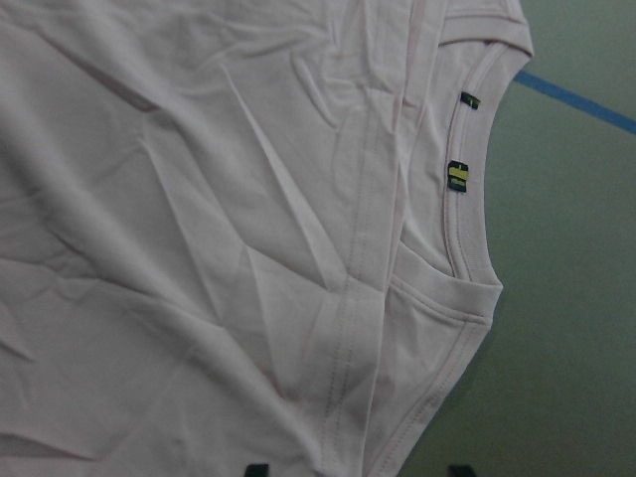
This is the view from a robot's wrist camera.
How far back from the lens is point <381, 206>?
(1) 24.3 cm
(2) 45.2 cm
(1) 24.3 cm
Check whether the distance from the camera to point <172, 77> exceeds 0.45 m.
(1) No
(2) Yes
(1) No
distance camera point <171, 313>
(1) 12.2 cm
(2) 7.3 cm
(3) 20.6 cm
(3) 20.6 cm
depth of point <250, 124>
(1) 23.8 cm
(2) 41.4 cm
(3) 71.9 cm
(1) 23.8 cm
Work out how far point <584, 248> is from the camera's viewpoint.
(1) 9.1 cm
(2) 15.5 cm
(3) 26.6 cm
(3) 26.6 cm
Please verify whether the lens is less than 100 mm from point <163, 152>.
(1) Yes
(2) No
(2) No
